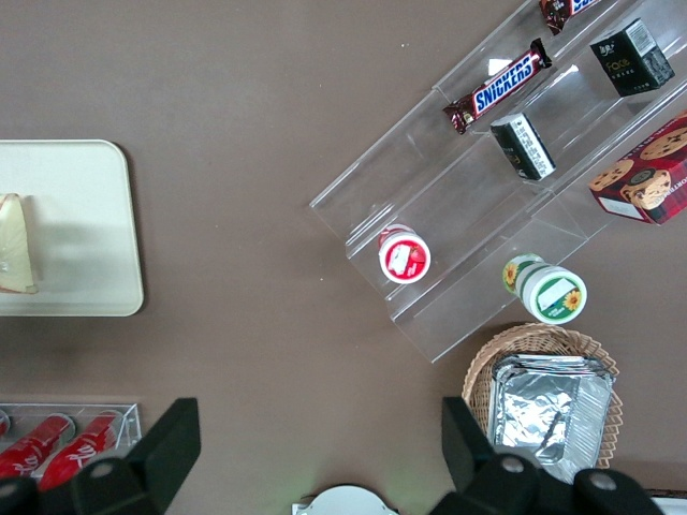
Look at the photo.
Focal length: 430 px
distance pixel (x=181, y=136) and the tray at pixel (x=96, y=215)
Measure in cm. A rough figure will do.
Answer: 17 cm
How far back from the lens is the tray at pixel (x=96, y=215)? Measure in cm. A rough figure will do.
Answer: 60 cm
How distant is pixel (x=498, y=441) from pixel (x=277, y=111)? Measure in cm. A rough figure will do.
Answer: 56 cm
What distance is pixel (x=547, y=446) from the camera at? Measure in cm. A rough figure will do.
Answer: 59 cm
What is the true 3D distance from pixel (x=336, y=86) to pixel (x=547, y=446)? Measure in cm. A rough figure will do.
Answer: 56 cm
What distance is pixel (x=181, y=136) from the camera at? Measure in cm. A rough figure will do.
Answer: 57 cm
